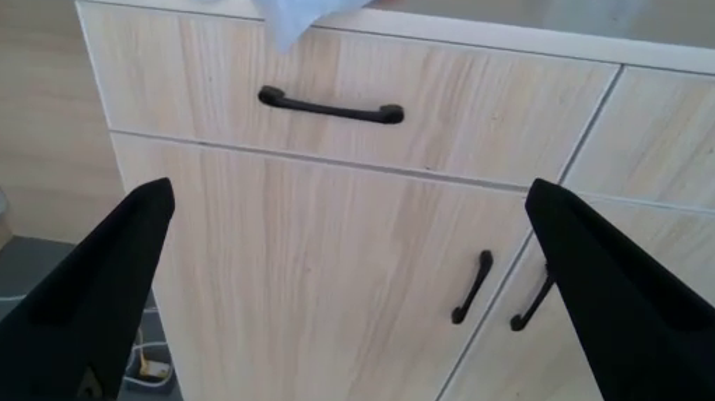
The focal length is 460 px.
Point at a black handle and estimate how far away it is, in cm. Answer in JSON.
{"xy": [272, 97], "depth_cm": 39.5}
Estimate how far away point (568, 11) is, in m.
0.379
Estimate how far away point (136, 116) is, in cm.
44.3
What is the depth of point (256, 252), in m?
0.553
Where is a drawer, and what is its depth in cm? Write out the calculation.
Pixel: (498, 105)
Edges: (95, 65), (584, 126)
Span in pixels = sqrt((584 - 95)**2 + (126 - 65)**2) = 493 px
Actual span ~ 43.1 cm
Depth = focal length * actual span / span in pixels = 460 * 43.1 / 493 = 40.2 cm
